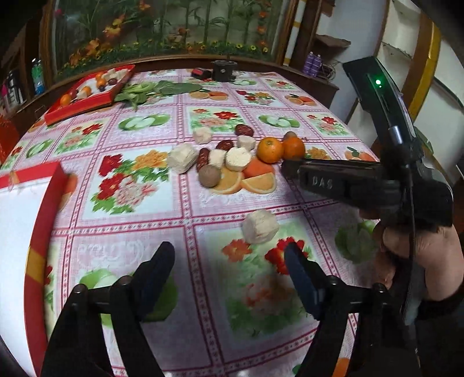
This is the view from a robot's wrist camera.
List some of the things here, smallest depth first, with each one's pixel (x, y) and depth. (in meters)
white beige chunk: [259, 226]; 0.114 m
green leafy vegetable: [355, 242]; 0.139 m
white beige chunk: [181, 158]; 0.145 m
white beige chunk: [216, 157]; 0.152 m
dried red date: [202, 160]; 0.156 m
white beige chunk: [237, 159]; 0.167 m
dried red date: [226, 145]; 0.176 m
white beige chunk: [202, 135]; 0.185 m
white beige chunk: [248, 142]; 0.187 m
dried red date: [240, 129]; 0.204 m
green leafy vegetable: [136, 94]; 0.263 m
purple bottle: [317, 62]; 0.864 m
purple bottle: [308, 63]; 0.898 m

